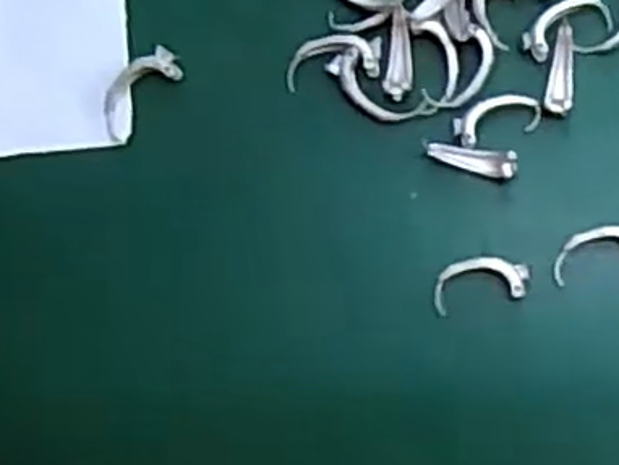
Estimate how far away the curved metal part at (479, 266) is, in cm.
23.7
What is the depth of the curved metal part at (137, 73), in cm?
24.5
